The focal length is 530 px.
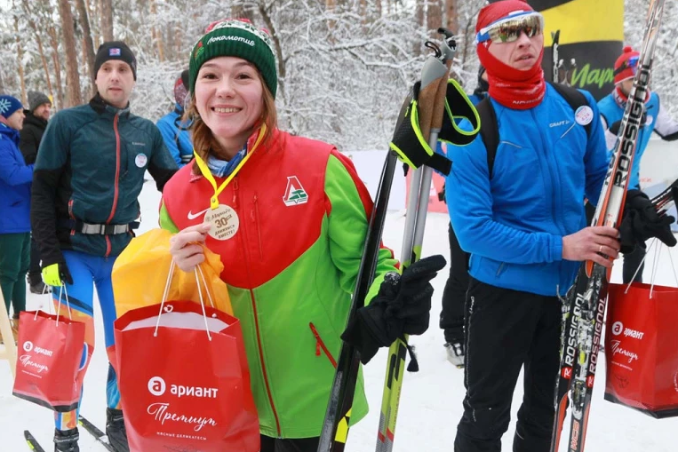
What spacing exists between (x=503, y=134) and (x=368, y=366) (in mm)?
2833

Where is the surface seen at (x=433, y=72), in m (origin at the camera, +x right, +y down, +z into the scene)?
(0.25, -0.40, 1.40)

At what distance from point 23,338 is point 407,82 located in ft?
36.5

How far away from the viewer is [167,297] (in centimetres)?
154

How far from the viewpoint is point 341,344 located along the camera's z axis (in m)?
1.60

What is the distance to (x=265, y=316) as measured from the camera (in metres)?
1.61

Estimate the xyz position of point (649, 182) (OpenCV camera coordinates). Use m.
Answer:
(4.46, -0.63, 7.61)

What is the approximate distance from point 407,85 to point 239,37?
39.0ft

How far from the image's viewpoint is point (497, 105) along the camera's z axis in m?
2.07

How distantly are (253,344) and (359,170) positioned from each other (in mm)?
9784

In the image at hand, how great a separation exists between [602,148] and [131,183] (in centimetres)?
244

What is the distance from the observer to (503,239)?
195cm

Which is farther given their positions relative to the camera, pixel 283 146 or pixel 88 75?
pixel 88 75

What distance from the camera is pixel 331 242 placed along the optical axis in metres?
1.64

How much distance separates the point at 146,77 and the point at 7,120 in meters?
10.8

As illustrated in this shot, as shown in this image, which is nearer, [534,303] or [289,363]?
[289,363]

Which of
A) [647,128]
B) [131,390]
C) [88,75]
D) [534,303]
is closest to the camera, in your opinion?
[131,390]

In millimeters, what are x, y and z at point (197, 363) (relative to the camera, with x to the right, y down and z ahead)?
(-383, 373, 1452)

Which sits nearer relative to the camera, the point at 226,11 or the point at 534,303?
the point at 534,303

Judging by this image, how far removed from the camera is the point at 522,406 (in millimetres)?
2268

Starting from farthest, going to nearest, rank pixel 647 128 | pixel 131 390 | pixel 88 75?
pixel 88 75 → pixel 647 128 → pixel 131 390

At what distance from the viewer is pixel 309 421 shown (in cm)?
163

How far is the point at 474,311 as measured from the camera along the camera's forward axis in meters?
2.15
